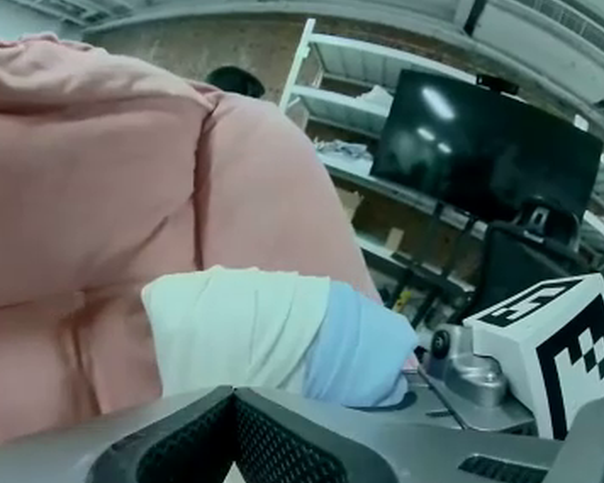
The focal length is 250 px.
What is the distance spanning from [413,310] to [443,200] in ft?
3.31

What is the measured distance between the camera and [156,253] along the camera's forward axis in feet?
0.63

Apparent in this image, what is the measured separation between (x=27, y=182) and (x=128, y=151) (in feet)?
0.25

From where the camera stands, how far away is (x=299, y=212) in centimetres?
25.8

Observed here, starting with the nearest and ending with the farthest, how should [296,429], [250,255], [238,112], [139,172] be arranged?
1. [296,429]
2. [139,172]
3. [250,255]
4. [238,112]

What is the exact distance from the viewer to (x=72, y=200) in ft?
0.40

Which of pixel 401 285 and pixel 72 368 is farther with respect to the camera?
pixel 401 285

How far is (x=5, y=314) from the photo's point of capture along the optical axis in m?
0.09

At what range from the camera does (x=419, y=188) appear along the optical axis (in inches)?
61.02

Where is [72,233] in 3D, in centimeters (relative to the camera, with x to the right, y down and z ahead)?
(-14.9, -0.9, 12.6)

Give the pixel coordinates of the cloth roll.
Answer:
(246, 331)

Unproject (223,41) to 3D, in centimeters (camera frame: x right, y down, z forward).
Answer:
(-74.9, -230.3, 245.7)

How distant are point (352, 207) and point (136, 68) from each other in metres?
1.68

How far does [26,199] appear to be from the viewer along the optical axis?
0.10m

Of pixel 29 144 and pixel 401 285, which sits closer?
pixel 29 144

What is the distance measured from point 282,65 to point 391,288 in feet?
7.63

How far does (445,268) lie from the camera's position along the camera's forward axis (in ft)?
5.26

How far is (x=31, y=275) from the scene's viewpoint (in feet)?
0.35
